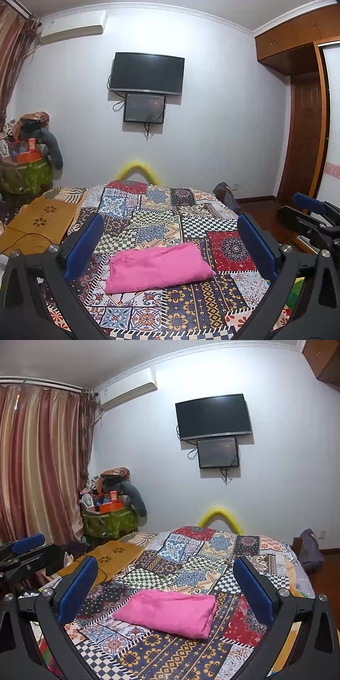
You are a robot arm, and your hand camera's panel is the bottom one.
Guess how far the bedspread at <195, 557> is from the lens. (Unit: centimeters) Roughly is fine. 77 cm, roughly.
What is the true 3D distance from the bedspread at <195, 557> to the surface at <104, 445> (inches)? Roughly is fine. Straight line: 78 in.
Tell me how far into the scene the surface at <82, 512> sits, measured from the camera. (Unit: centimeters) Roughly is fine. I'd say 182 cm.
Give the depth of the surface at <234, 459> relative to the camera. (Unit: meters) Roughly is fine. I'd estimate 1.37 m.
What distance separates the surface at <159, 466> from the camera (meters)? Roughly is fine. Roughly 1.77 m from the viewpoint.
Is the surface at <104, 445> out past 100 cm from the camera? yes
